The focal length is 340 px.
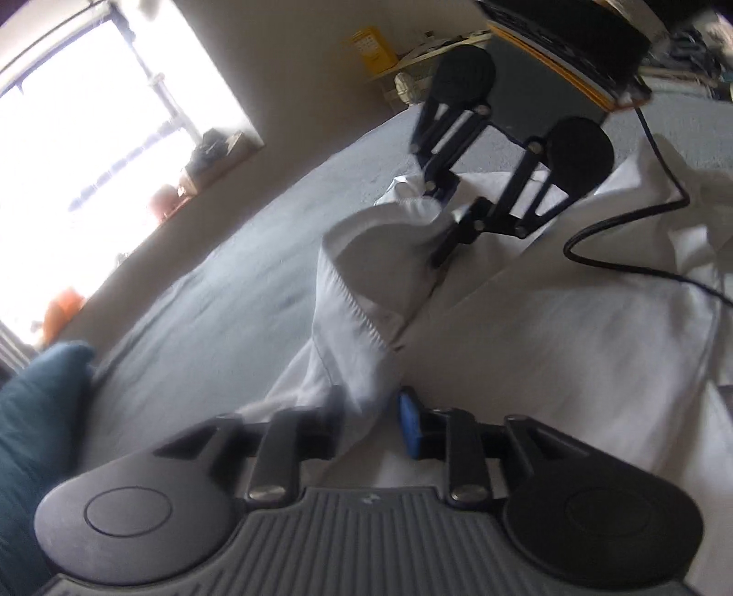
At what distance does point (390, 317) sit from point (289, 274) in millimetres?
249

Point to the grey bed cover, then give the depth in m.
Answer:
(220, 275), 0.580 m

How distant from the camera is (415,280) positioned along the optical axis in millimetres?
210

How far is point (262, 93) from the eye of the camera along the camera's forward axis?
4.346 ft

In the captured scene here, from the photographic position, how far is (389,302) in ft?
0.649

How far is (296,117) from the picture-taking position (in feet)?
4.722

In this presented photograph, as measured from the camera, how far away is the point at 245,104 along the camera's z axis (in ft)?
4.276

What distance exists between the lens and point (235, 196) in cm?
138.2

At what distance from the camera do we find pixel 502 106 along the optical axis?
0.157m

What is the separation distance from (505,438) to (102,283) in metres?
1.567

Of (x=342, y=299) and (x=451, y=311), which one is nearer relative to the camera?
(x=342, y=299)

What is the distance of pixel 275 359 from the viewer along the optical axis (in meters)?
0.290

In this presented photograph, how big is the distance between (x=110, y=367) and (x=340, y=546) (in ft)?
2.536

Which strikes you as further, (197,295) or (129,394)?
(197,295)

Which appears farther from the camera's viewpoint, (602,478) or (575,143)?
(575,143)

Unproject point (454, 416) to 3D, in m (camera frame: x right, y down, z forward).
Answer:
(0.026, 0.031, 0.096)

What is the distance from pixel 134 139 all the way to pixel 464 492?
7.988 feet

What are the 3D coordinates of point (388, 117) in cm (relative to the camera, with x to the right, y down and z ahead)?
(11.8, -106.7, 166.5)
